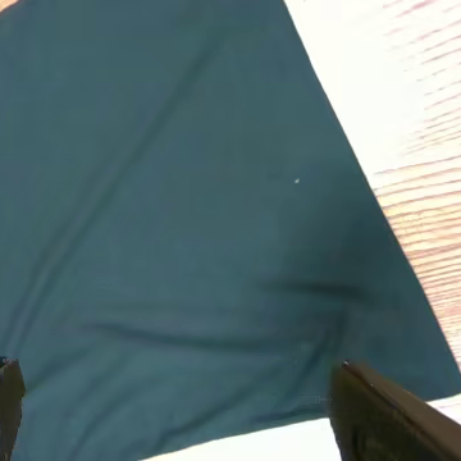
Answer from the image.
how far r the fingers from the garment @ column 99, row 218
No need to be exact. Write numbers in words. -> Thirty-two centimetres.
